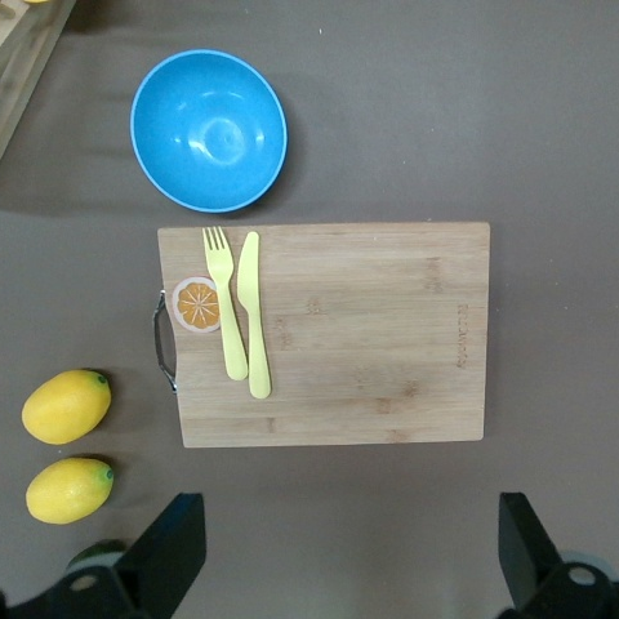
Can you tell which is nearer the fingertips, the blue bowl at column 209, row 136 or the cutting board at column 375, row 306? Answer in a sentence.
Comparing the blue bowl with the cutting board, the fingertips are nearer to the cutting board.
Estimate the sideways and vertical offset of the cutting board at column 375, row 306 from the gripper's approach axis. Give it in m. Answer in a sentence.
The in-plane displacement from the gripper axis to the cutting board at column 375, row 306 amounts to 0.001 m right and 0.041 m up.
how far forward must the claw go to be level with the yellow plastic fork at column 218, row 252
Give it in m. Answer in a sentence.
In the pointing direction, the distance still to close between the jaws and the yellow plastic fork at column 218, row 252 is 0.333 m.
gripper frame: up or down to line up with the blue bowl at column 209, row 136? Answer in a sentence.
In gripper coordinates, pointing straight at the blue bowl at column 209, row 136 requires the gripper to move up.
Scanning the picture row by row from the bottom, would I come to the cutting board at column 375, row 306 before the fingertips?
No.
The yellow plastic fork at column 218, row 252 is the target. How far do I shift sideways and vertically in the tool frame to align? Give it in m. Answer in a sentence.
The sideways and vertical offset from the gripper's axis to the yellow plastic fork at column 218, row 252 is 0.153 m left and 0.095 m up.
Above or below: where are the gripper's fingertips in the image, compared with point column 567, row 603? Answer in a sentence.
The gripper's fingertips appear above point column 567, row 603 in the image.
